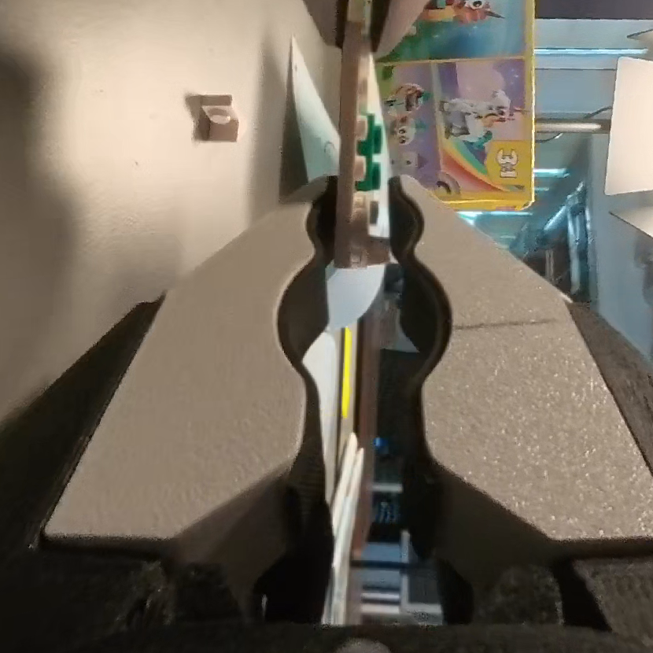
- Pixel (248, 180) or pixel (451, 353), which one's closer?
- Pixel (451, 353)
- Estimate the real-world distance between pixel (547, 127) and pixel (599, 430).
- 82.0 centimeters
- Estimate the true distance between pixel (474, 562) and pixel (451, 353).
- 2.6 centimeters
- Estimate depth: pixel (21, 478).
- 7.6 centimeters
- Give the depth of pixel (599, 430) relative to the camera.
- 7.6 centimeters
